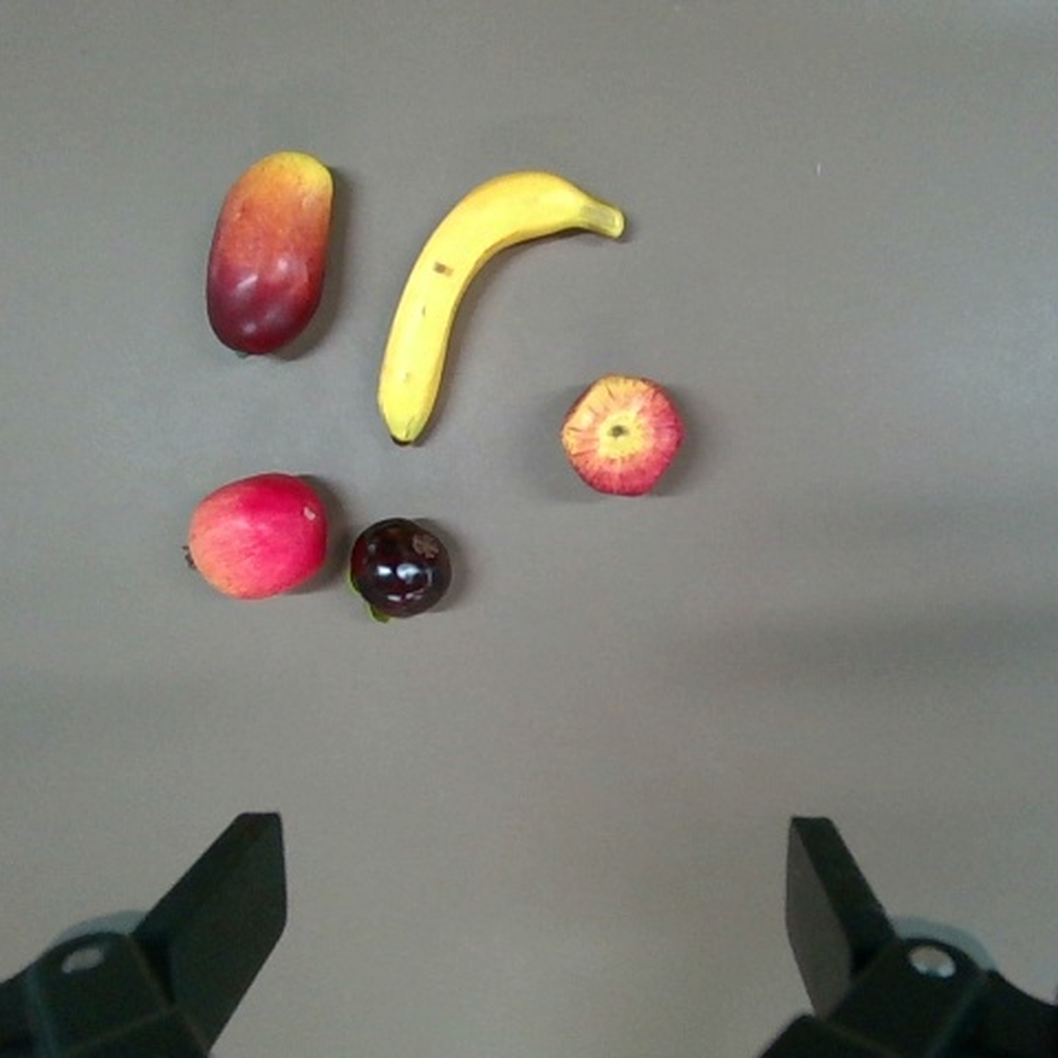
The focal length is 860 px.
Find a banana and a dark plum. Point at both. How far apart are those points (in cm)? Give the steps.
Banana: pixel (516, 208), depth: about 49.8 cm
Dark plum: pixel (397, 571), depth: about 50.4 cm
Difference across the image: about 22.4 cm
Depth difference = 50.4 - 49.8 = 0.6 cm
Straight-line distance = sqrt(difference across the image^2 + depth difference^2) = sqrt(22.4^2 + 0.6^2) = 22.4 cm
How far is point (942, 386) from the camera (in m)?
0.526
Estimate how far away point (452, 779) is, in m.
0.569
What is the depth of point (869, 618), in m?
0.543
